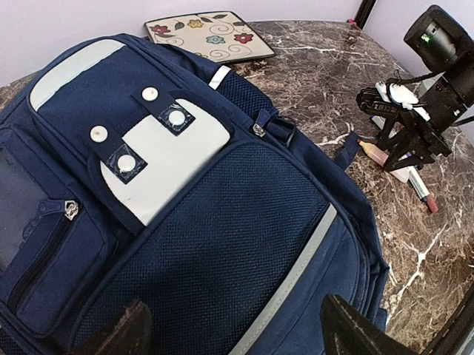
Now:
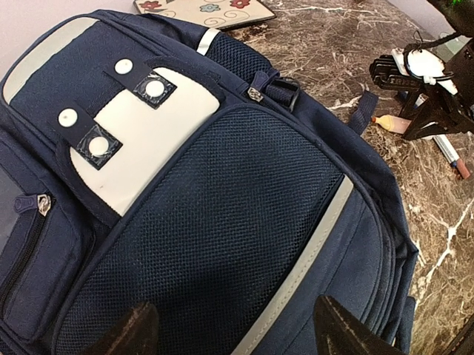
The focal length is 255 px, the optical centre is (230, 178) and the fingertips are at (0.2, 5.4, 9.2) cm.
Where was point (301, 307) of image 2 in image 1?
[293, 308]
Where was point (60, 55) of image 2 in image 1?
[89, 73]
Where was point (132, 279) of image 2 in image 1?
[154, 280]
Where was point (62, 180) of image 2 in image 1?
[89, 189]
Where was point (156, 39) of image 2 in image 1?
[176, 71]
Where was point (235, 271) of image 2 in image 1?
[240, 276]
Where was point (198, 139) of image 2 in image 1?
[215, 166]
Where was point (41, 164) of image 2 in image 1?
[67, 172]
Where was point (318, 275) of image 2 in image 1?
[307, 283]
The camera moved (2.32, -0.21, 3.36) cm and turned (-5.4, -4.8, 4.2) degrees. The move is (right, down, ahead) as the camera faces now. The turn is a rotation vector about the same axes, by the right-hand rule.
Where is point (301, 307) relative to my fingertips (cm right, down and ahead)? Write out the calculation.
Same point in image 1: (293, 308)
Lens distortion: too large to triangulate
Depth ~ 13.5 cm
Right of the camera ~ 4.3 cm
Down from the camera ~ 7.7 cm
From the fingertips = (right, down, depth) - fingertips = (4.3, 7.7, 13.5) - (0.2, 5.4, 9.2) = (4.1, 2.3, 4.3) cm
Would closing now pinch that exact spot? no
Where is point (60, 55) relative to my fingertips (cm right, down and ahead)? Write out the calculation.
Same point in image 1: (89, 73)
Lens distortion: too large to triangulate
Depth ~ 16.9 cm
Right of the camera ~ -14.8 cm
Down from the camera ~ -10.7 cm
From the fingertips = (right, down, depth) - fingertips = (-14.8, -10.7, 16.9) - (0.2, 5.4, 9.2) = (-15.0, -16.1, 7.7) cm
Would closing now pinch that exact spot? no
